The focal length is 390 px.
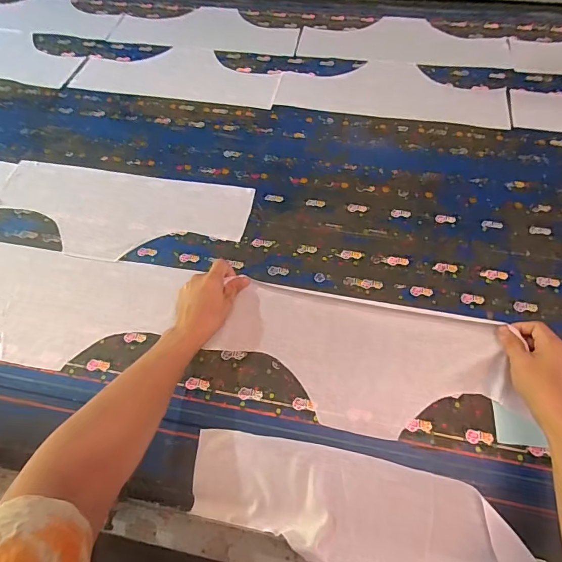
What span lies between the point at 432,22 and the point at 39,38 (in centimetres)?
106.3

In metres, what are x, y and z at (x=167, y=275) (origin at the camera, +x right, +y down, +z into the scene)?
(-0.184, -0.009, 0.627)

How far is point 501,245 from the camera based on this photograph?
0.634 meters

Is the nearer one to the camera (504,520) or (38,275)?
(504,520)

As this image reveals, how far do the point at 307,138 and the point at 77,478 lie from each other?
68.8cm

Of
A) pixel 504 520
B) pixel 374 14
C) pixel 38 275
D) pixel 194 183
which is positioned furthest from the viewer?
pixel 374 14

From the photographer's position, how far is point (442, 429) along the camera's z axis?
49.7 centimetres

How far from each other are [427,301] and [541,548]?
1.036ft

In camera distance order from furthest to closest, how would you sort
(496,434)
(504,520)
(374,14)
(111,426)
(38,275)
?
1. (374,14)
2. (38,275)
3. (496,434)
4. (504,520)
5. (111,426)

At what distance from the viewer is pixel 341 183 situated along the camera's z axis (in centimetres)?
72.0

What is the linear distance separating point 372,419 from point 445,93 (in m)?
0.714

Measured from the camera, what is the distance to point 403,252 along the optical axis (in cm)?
63.5

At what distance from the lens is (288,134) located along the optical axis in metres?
0.799

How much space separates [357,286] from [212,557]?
1.332 feet

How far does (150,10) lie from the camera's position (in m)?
1.114

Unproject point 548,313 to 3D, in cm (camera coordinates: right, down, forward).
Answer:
(39.4, 4.7, 56.9)

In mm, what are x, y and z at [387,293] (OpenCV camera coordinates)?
(165, 19, 598)

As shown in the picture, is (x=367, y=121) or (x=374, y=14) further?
(x=374, y=14)

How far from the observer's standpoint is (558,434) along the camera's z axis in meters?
0.416

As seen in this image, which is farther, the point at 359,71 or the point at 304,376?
the point at 359,71

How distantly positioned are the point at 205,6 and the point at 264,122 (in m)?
0.556

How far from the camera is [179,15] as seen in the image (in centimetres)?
107.9

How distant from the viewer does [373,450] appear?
19.31 inches
